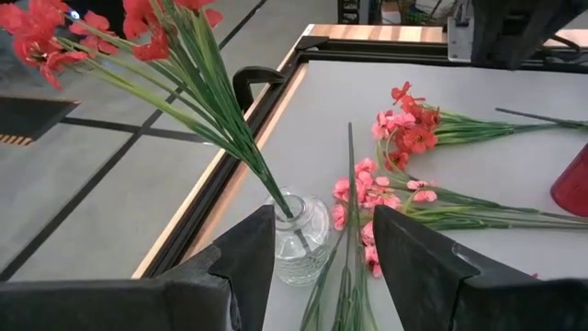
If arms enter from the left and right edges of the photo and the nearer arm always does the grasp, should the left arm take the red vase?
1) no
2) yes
1) no
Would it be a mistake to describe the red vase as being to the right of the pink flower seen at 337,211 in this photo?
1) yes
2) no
2) no
